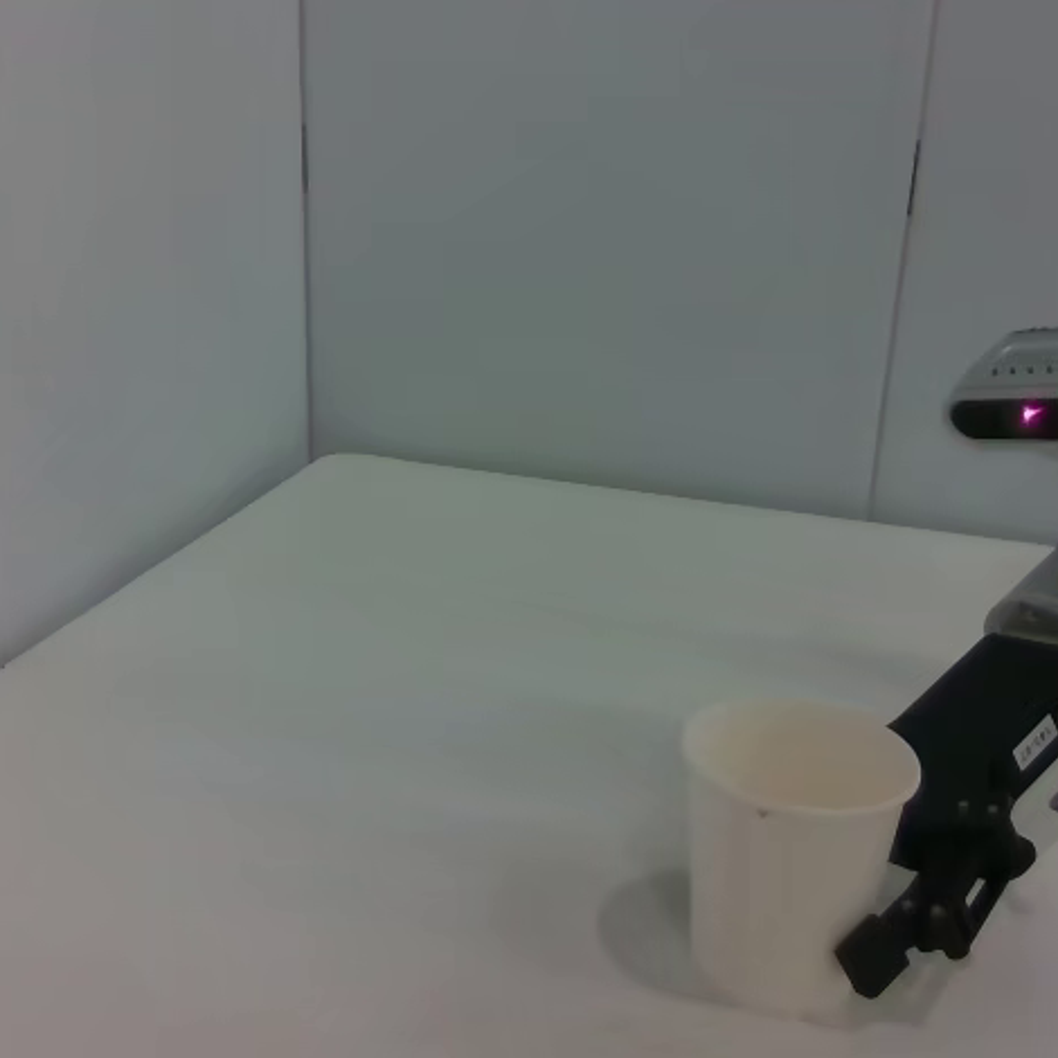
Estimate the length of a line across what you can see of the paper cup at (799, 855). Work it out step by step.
True size ~ 6.5 cm
Endpoints: (687, 855), (888, 855)
Size in the image = 888 - 687 = 201 px
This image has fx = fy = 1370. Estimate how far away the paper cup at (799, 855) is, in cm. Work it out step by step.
Distance = focal length * true size / size in the image = 1370 * 6.5 / 201 = 44.3 cm
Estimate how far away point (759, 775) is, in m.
0.468
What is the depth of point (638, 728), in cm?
62.1
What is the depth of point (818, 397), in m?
0.879
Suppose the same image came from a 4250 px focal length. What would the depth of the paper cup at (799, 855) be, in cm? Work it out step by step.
Distance = focal length * true size / size in the image = 4250 * 6.5 / 201 = 137.4 cm
